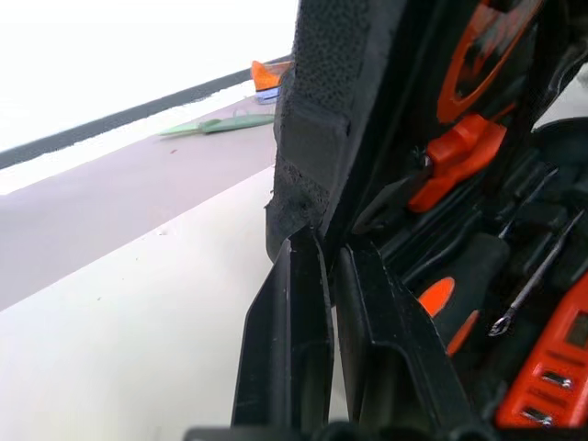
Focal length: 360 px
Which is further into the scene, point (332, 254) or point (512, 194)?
Point (512, 194) is farther.

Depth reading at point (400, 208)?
11.4 cm or so.

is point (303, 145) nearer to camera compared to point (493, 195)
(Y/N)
Y

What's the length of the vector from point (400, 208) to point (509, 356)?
Best guess: 6.4 cm.

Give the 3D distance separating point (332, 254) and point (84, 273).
About 19.9 cm, straight-line.

